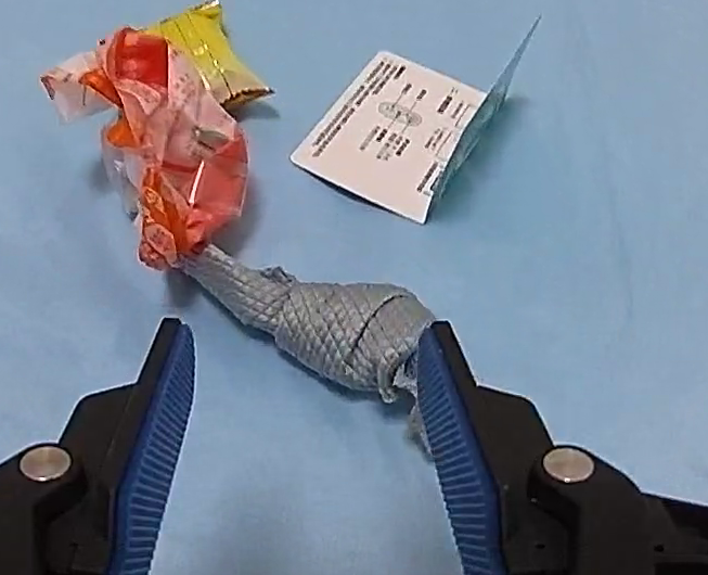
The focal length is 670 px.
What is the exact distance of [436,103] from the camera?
0.312 metres

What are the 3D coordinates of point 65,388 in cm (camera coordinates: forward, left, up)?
(23.3, 10.7, -4.1)

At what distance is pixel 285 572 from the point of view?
0.203m

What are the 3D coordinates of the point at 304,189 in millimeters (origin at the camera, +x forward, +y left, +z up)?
(286, 21, 42)

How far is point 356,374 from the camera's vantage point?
223 mm

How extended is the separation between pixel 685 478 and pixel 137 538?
20.5 cm

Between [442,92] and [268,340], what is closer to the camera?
[268,340]

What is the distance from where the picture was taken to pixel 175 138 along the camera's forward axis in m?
0.227

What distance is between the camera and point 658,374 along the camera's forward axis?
0.783 ft

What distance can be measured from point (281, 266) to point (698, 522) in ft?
0.676

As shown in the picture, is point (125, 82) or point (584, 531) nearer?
point (584, 531)

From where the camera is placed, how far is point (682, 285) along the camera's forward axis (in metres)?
0.258

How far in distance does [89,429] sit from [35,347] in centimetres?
17.3

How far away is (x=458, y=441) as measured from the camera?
0.327 feet

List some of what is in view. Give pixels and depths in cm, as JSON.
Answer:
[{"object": "orange wrapper", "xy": [176, 149], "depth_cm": 22.6}, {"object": "grey twisted wrapper", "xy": [327, 317], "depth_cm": 22.6}]

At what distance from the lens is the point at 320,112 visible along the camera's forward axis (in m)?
0.308

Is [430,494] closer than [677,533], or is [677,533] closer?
[677,533]

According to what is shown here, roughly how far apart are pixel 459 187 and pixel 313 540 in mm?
158
